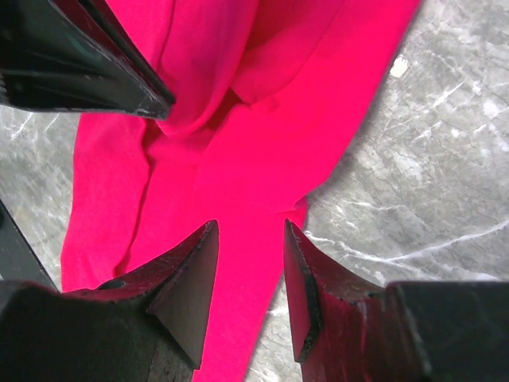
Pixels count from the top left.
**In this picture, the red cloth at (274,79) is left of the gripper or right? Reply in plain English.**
With the gripper as reference, the red cloth at (274,79) sits to the right.

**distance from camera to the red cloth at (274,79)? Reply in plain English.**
In this image, the depth of the red cloth at (274,79) is roughly 19.6 centimetres.

